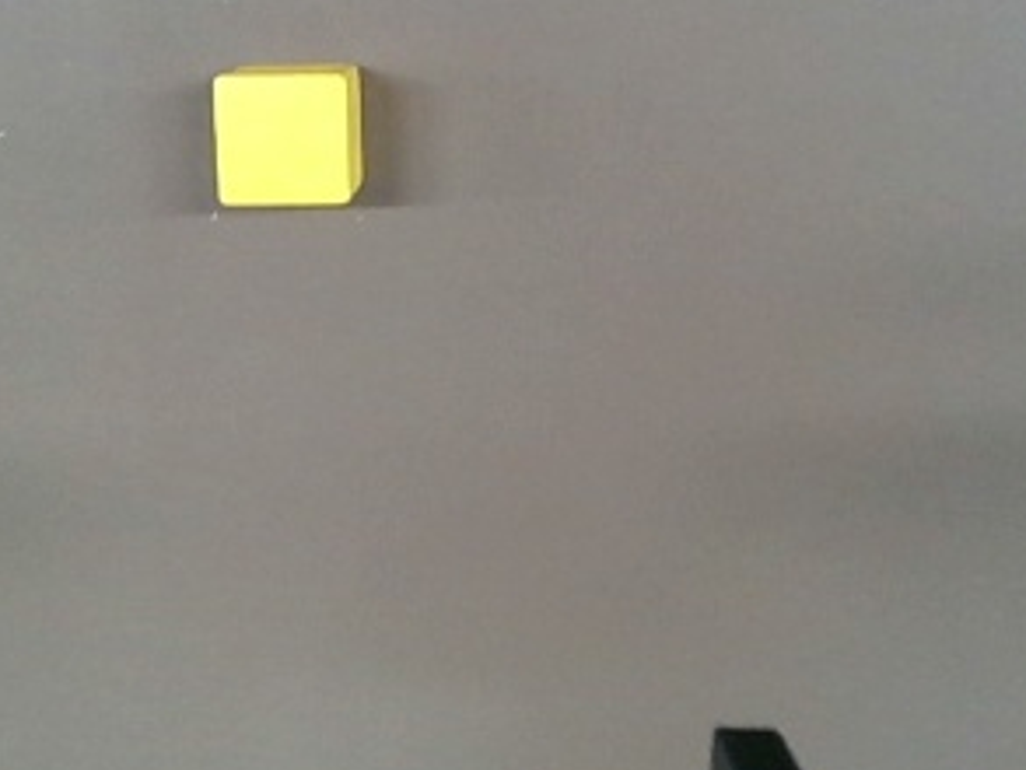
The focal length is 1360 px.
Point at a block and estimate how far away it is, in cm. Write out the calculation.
Location: (285, 138)
Endpoints: (211, 136), (362, 136)
Span in pixels = 362 - 211 = 151 px
Real span ≈ 5.6 cm
Distance = focal length × real span / span in pixels = 1360 × 5.6 / 151 = 50.4 cm
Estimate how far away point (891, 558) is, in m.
0.58
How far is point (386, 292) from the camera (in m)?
0.56
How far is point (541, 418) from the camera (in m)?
0.57
